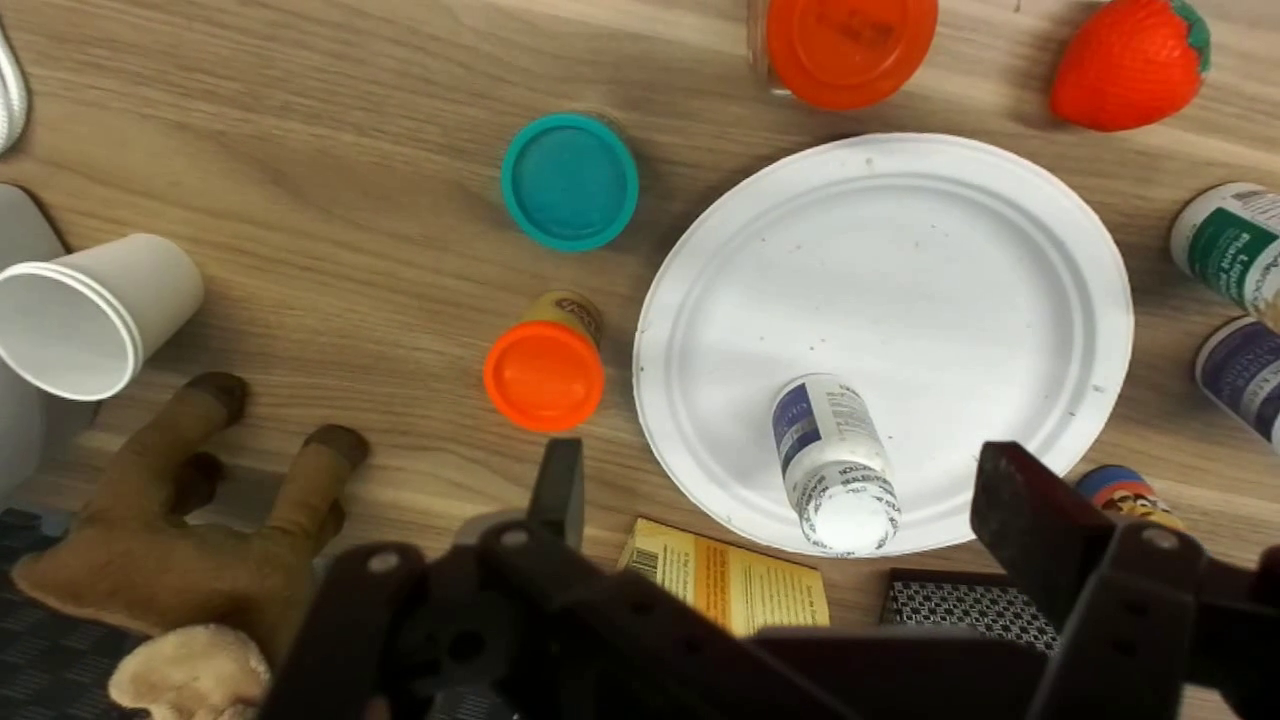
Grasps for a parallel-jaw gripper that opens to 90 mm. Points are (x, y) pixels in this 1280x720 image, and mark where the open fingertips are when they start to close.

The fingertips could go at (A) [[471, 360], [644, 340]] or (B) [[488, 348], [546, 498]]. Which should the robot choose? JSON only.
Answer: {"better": "A", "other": "finger_hits_object"}

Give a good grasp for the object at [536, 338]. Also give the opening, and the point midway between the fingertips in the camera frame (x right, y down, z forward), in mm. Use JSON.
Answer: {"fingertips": [[482, 317], [630, 375]], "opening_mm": 72, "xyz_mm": [-39, -8, 334]}

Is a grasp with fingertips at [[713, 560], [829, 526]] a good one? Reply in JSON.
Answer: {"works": false, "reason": "finger_hits_object"}

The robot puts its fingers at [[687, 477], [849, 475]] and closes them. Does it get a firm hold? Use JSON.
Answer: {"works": false, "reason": "finger_hits_object"}

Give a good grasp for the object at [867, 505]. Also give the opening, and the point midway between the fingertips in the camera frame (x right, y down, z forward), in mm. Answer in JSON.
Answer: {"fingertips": [[761, 488], [915, 456]], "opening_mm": 67, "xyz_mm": [84, 47, 320]}

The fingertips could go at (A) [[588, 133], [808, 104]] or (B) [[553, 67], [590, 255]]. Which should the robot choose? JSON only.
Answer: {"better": "B", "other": "finger_hits_object"}

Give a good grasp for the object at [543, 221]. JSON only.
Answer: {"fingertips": [[502, 112], [655, 215]]}

